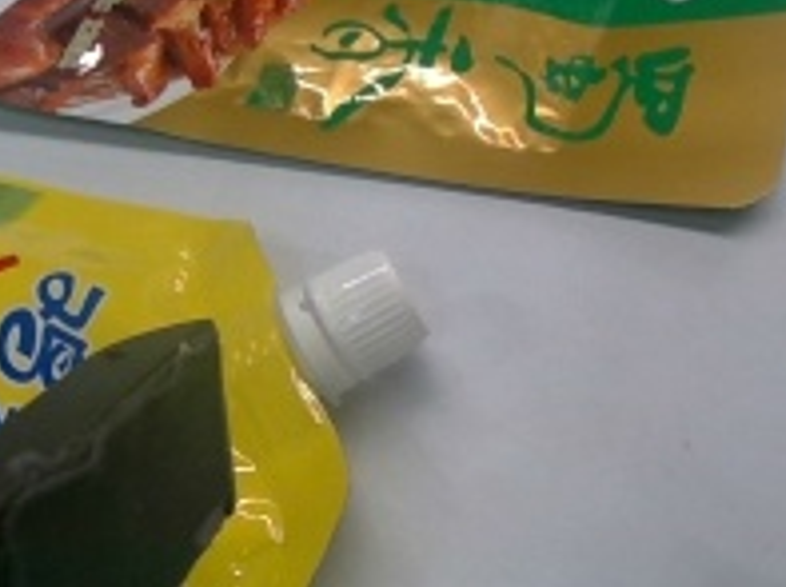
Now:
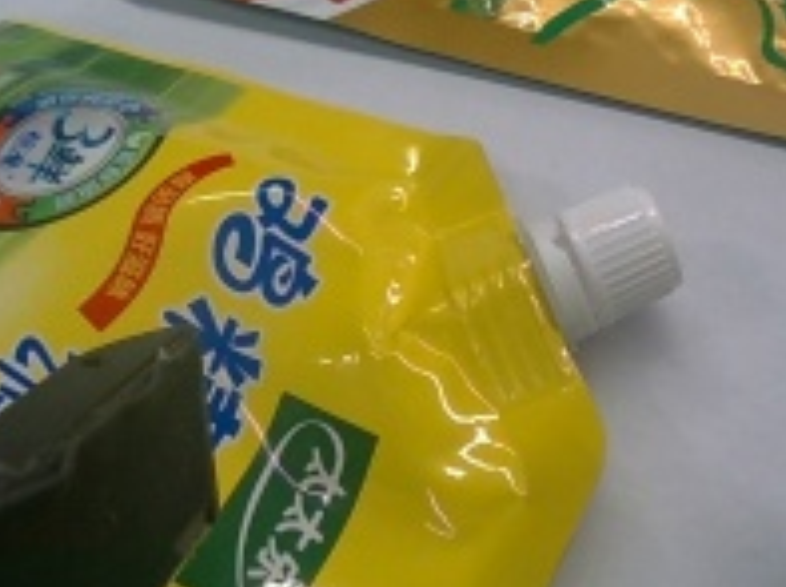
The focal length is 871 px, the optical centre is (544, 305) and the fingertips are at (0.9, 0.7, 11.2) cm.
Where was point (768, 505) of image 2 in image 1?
[519, 527]
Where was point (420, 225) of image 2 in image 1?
[192, 304]
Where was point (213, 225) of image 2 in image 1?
out of view
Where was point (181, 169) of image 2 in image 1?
out of view
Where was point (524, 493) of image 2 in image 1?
[280, 539]
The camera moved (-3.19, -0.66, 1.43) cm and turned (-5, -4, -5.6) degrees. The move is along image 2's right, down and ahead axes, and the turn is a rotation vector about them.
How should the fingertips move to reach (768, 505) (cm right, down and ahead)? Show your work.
Same point in image 1: (519, 527)
Lens distortion: small
Without the rotation = (519, 527) rotated by (5, 4, 5.6) degrees = (562, 447)
Shift in x = 562 − 768 = -206 px
Pixels from centre = 562 − 544 = 18 px
Depth = (focal length × move right − pixels from centre × move ahead) ÷ shift = (871 × (-3.19) − 18 × 1.43) ÷ (-206) = (-2778.49 − 25.74) ÷ (-206) = -2804.23 ÷ (-206) = 13.6 cm
Right of the camera = (x − centre x) × depth ÷ focal length = (768 − 544) × 13.6 ÷ 871 = 3.5 cm
Down from the camera = (y − centre y) × depth ÷ focal length = (505 − 305) × 13.6 ÷ 871 = 3.1 cm
Offset = (right, down, depth) − fingertips = (3.5, 3.1, 13.6) − (0.9, 0.7, 11.2) = (2.6, 2.4, 2.4) cm
Is that point where the fingertips would close? no
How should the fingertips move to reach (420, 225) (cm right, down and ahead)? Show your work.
Same point in image 1: (192, 304)
Lens distortion: small
Without the rotation = (192, 304) rotated by (5, 4, 5.6) degrees = (265, 198)
Shift in x = 265 − 420 = -155 px
Pixels from centre = 265 − 544 = -279 px
Depth = (focal length × move right − pixels from centre × move ahead) ÷ shift = (871 × (-3.19) − (-279) × 1.43) ÷ (-155) = (-2778.49 − (-398.97)) ÷ (-155) = -2379.52 ÷ (-155) = 15.4 cm
Right of the camera = (x − centre x) × depth ÷ focal length = (420 − 544) × 15.4 ÷ 871 = -2.2 cm
Down from the camera = (y − centre y) × depth ÷ focal length = (225 − 305) × 15.4 ÷ 871 = -1.4 cm
Offset = (right, down, depth) − fingertips = (-2.2, -1.4, 15.4) − (0.9, 0.7, 11.2) = (-3.1, -2.1, 4.2) cm
Is that point where the fingertips would close? no
